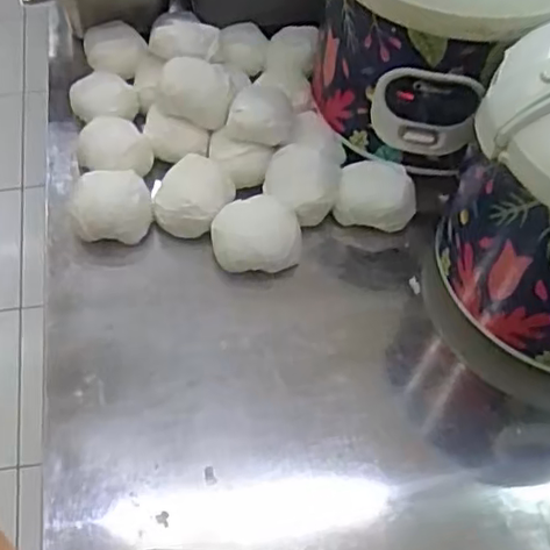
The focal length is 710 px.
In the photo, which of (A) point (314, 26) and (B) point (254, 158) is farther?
(A) point (314, 26)

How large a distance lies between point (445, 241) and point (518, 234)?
106 millimetres

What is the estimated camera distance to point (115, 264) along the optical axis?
69.3 cm

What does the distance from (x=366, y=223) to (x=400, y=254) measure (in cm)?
5.1

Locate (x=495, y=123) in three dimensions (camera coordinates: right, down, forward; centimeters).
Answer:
(15.8, -11.0, 54.6)

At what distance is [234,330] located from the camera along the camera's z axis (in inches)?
26.10

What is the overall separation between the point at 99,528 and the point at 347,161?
0.45 m

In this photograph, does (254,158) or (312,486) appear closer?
(312,486)

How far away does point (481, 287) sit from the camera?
24.95 inches

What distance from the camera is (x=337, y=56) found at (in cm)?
68.6

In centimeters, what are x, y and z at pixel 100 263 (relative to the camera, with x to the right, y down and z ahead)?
(-17.6, -1.2, 69.6)

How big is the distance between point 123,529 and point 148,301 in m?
0.21

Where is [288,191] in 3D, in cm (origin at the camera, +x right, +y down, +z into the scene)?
(1.1, -8.3, 71.1)

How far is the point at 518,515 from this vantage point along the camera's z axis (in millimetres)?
598

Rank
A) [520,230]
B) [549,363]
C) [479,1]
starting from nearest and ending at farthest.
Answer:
[520,230]
[549,363]
[479,1]

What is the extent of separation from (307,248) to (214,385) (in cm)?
19.6

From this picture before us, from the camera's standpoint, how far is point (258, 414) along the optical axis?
0.62 metres

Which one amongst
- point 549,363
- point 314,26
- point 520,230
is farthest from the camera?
point 314,26

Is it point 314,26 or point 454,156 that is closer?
point 454,156

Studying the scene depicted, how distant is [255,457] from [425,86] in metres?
0.37

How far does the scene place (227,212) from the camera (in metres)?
0.69

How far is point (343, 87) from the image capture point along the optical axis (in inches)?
27.53

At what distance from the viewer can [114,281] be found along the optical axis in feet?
2.24
